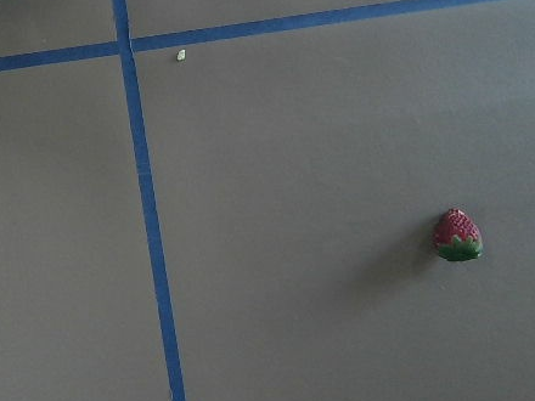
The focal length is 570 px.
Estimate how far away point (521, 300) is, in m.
0.414
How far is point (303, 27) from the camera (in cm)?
41.1
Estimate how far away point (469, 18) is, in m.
0.417
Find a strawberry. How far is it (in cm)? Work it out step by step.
Location: (457, 235)
Endpoints: (457, 209), (457, 260)
Span in pixels = 260 − 209 = 51 px
Actual span ≈ 3.6 cm
Depth = focal length × actual span ÷ span in pixels = 570 × 3.6 ÷ 51 = 40.2 cm
